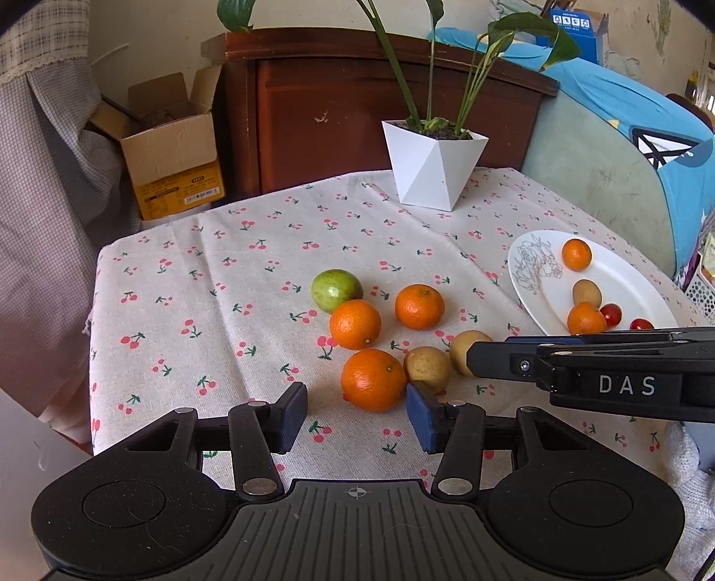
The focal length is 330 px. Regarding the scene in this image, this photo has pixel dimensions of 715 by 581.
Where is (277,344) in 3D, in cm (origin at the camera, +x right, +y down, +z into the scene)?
(-4.9, 2.1, 19.6)

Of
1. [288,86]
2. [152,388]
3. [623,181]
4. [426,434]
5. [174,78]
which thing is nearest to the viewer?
[426,434]

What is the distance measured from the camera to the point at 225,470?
136 mm

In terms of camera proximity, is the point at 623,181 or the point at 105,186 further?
the point at 623,181

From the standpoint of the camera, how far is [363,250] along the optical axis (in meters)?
0.28

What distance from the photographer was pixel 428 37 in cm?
58.2

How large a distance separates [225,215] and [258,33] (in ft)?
0.58

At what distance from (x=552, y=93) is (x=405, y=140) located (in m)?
0.33

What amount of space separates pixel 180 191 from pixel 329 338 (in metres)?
0.35

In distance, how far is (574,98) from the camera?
370 millimetres

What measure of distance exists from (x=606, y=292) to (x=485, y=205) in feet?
0.58

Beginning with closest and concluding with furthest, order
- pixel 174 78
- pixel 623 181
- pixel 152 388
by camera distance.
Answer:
pixel 152 388 → pixel 623 181 → pixel 174 78

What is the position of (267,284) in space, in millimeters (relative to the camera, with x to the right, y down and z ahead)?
(-66, -18, 234)

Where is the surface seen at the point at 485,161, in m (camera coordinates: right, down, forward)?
(0.196, -0.227, 0.453)

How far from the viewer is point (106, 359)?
166mm

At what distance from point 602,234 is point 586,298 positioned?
212 mm

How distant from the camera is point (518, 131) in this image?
1.432 ft

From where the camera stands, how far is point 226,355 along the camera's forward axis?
185 millimetres

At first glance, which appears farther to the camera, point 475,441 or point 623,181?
point 623,181

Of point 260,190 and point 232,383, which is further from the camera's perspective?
point 260,190

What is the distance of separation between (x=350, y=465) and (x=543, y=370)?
0.10m

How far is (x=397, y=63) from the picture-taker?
257 mm

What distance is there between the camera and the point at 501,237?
316 mm
